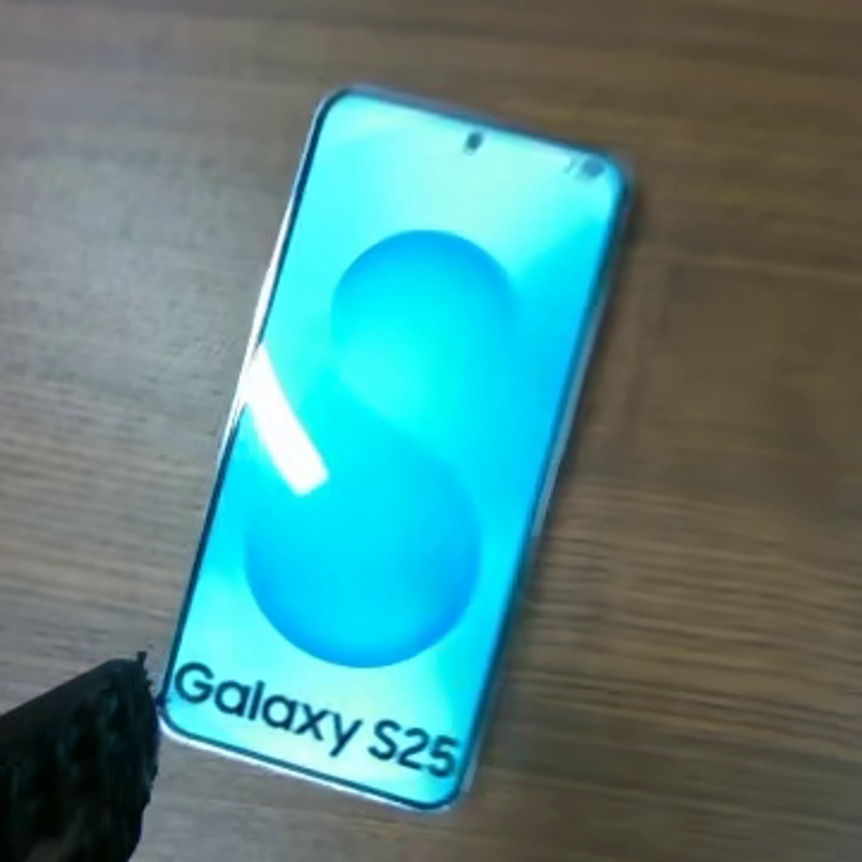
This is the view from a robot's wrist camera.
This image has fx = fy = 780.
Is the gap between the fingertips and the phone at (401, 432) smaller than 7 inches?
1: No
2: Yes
2
